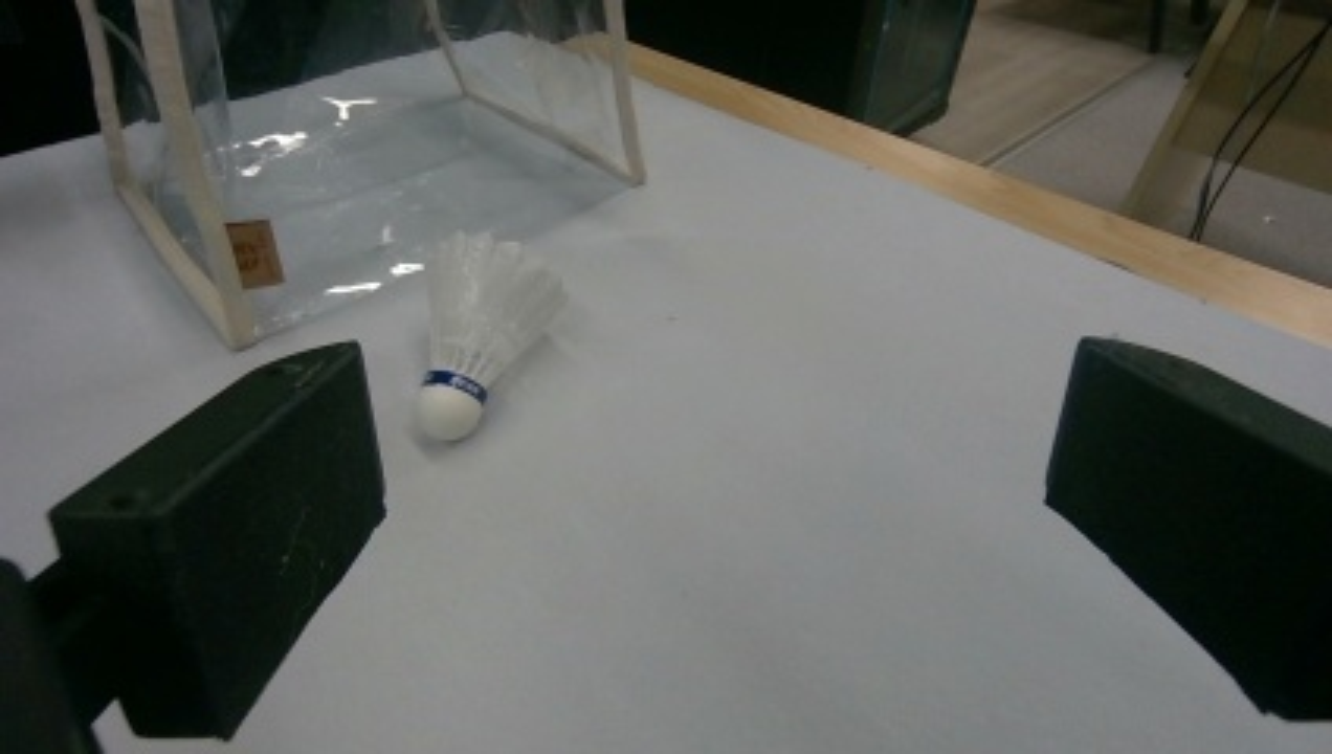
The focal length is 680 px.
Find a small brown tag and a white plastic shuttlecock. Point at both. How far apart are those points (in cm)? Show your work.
Small brown tag: at (252, 234), depth: about 29.7 cm
White plastic shuttlecock: at (497, 293), depth: about 27.8 cm
Gap in the image plane: about 11.6 cm
Depth gap = 29.7 - 27.8 = 1.9 cm
Distance = sqrt(gap in the image plane^2 + depth gap^2) = sqrt(11.6^2 + 1.9^2) = 11.8 cm
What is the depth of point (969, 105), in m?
2.322
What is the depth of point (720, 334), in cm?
32.6
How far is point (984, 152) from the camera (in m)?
2.077
